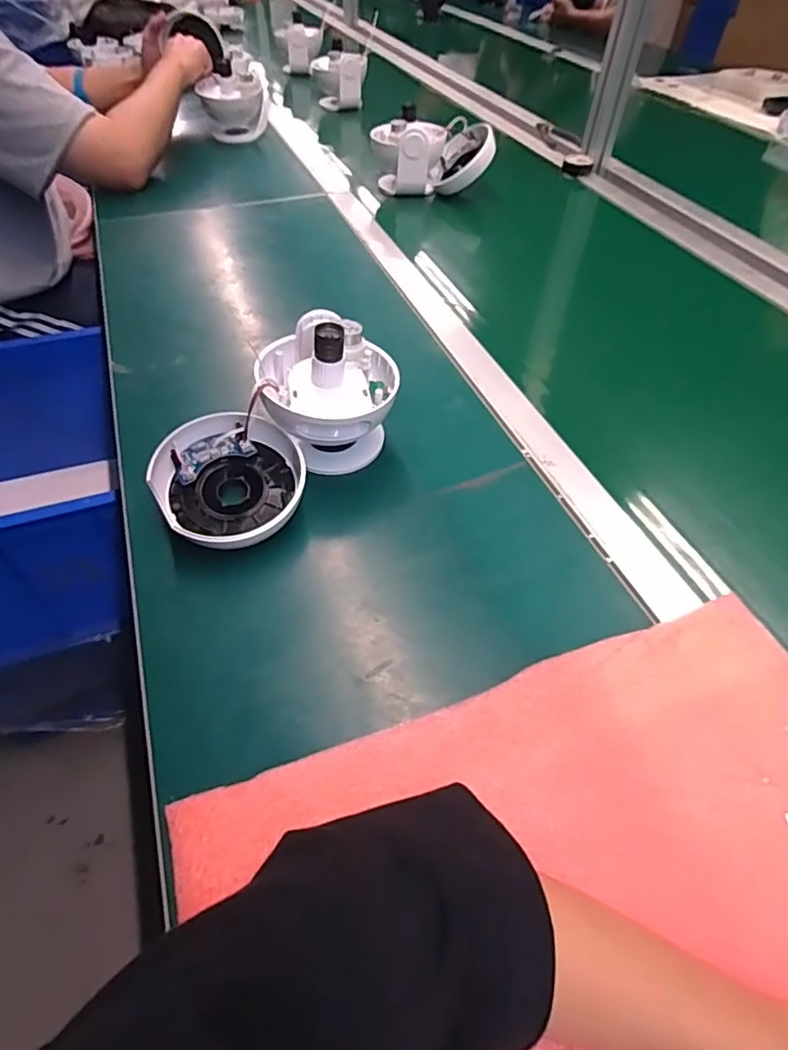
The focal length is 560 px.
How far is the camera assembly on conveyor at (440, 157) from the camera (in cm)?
89.9
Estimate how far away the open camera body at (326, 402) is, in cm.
48.0
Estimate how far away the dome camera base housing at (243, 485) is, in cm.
44.4
